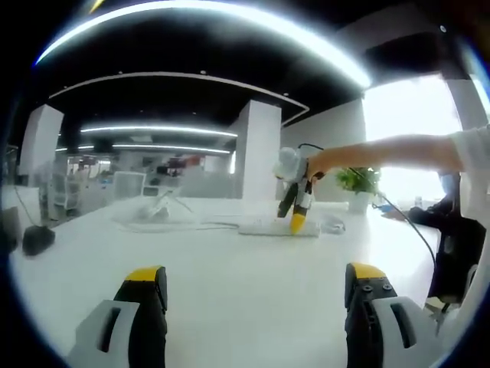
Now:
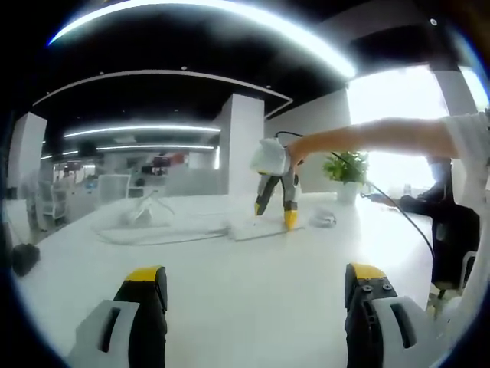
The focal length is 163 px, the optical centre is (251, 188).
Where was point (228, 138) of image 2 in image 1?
[245, 143]
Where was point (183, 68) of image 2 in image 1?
[202, 72]
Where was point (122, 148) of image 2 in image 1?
[139, 147]
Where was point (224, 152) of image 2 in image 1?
[240, 157]
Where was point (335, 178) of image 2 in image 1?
[348, 187]
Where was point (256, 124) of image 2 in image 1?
[272, 131]
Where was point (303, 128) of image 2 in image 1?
[319, 137]
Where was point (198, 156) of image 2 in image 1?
[214, 160]
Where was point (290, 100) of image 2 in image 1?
[307, 109]
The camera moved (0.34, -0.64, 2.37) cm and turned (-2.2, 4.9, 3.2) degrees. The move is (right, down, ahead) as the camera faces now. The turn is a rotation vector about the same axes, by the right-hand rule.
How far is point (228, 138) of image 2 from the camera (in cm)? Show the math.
In image 1: (245, 143)
Lens distortion: small
With the camera's turn undone = (245, 143) rotated by (2.2, -4.9, -3.2) degrees = (228, 137)
Shift in y = 137 - 138 = -1 px, too small to triangulate
Depth ≈ 296.3 cm
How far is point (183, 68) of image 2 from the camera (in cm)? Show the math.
In image 1: (202, 72)
Lens distortion: too large to triangulate
Depth ≈ 191.1 cm
